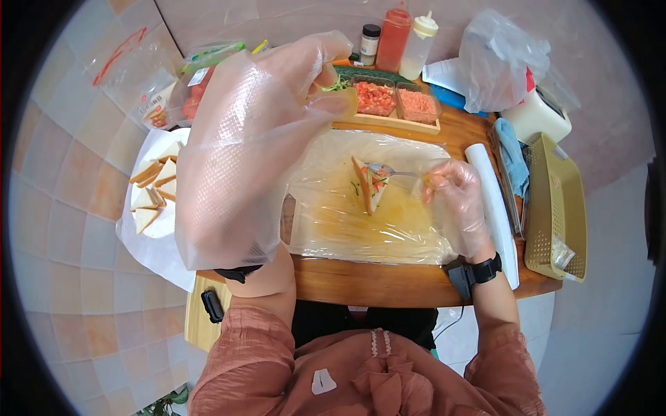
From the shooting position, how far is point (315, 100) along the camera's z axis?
0.384 feet

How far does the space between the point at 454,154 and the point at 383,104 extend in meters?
0.184

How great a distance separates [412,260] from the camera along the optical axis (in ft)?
1.110

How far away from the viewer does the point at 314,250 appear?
33.9 cm

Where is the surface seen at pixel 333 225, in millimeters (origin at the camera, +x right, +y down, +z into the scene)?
(-5, 23, 351)

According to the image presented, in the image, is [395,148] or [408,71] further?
[408,71]

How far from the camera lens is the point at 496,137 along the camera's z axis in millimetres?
378

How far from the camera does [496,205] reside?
329mm

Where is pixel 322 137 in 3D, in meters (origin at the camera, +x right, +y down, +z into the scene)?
(-0.026, -0.140, 0.390)

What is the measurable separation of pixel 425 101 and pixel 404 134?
0.316 ft

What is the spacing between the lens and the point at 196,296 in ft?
1.827

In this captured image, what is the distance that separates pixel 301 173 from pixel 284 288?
0.200m

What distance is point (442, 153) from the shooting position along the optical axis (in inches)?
15.52

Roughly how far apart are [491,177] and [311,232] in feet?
1.197

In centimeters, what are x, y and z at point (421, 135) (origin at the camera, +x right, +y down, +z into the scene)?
(18.1, -16.2, 40.6)

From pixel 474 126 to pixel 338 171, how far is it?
0.380m

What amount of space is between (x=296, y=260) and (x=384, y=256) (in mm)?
144

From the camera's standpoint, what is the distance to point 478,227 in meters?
0.255

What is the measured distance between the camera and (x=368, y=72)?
408 millimetres
